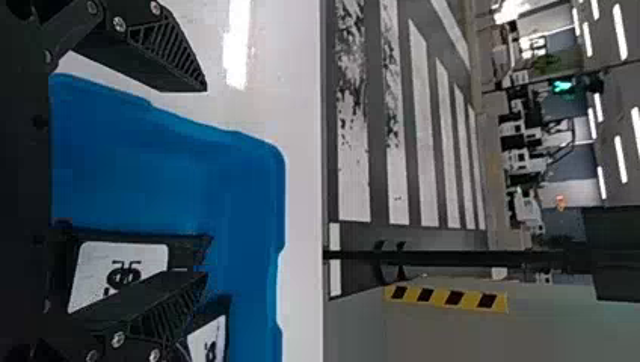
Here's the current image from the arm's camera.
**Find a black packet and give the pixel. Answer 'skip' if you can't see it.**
column 142, row 257

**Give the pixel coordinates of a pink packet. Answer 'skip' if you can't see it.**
skip

